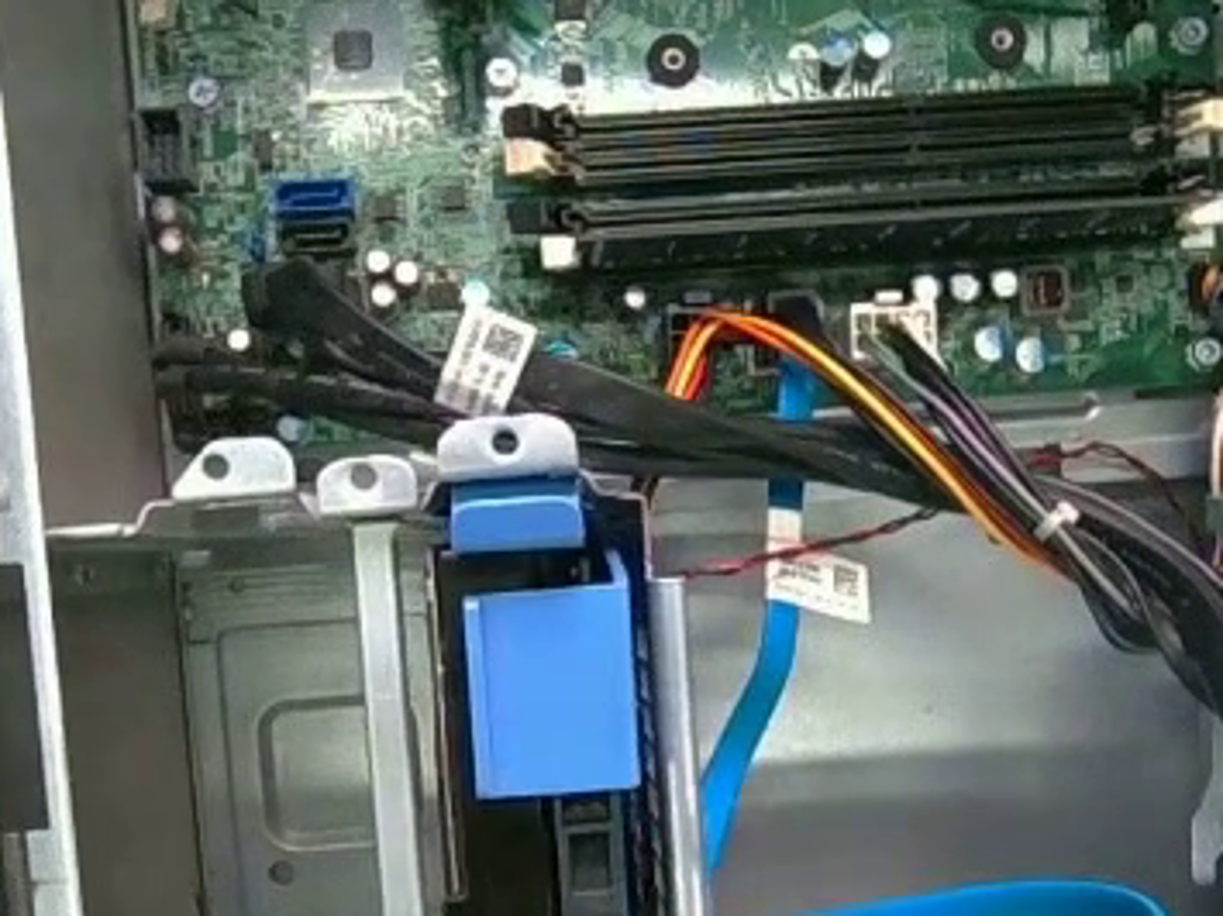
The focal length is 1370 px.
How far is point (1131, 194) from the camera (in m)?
0.304
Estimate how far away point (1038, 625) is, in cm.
34.0
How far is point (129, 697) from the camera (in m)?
0.276
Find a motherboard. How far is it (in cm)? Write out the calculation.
Pixel: (594, 67)
Edges: (139, 94), (1207, 94)
Apparent span = 1207 − 139 = 1068 px
Real span ≈ 23.8 cm
Distance from the camera = focal length × real span ÷ apparent span = 1370 × 23.8 ÷ 1068 = 30.5 cm
